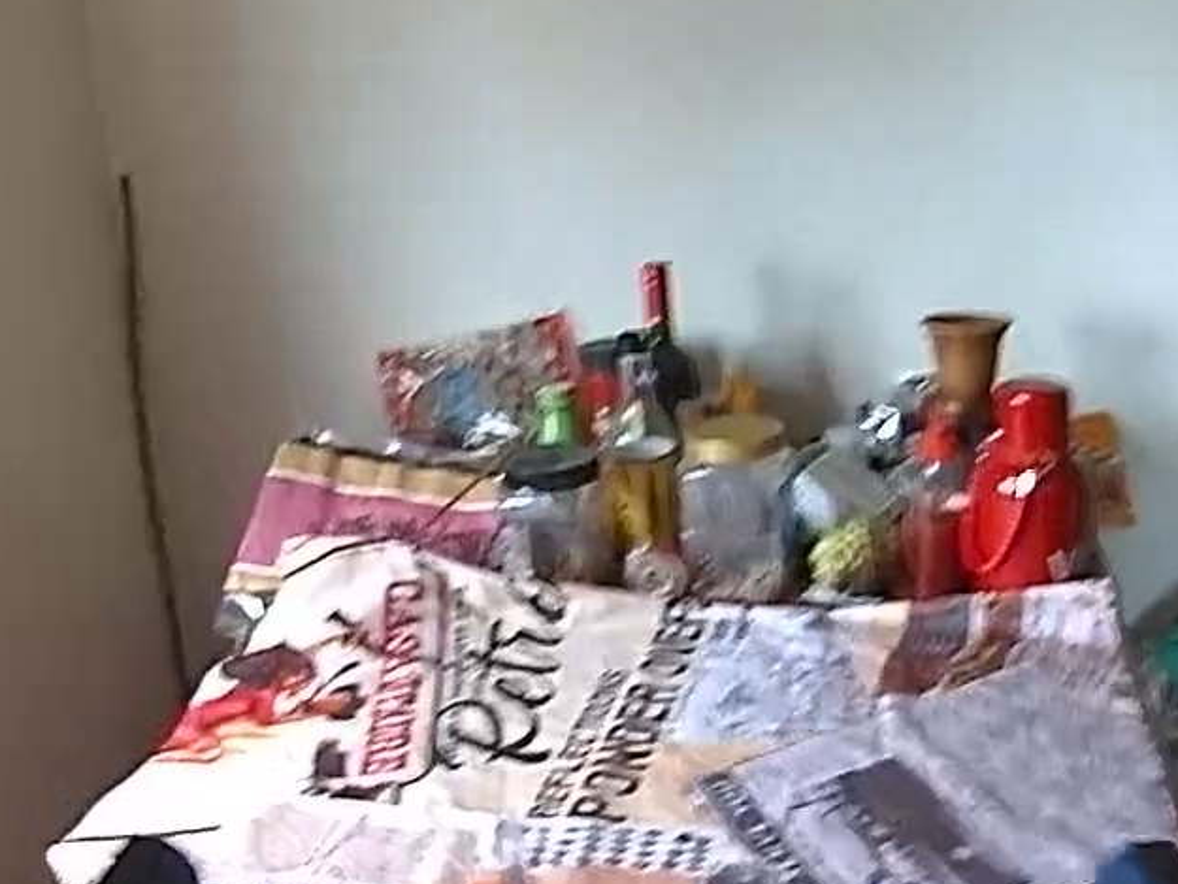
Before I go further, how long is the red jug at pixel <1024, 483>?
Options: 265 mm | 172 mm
172 mm
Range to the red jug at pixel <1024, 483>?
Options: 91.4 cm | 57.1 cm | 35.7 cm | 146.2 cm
91.4 cm
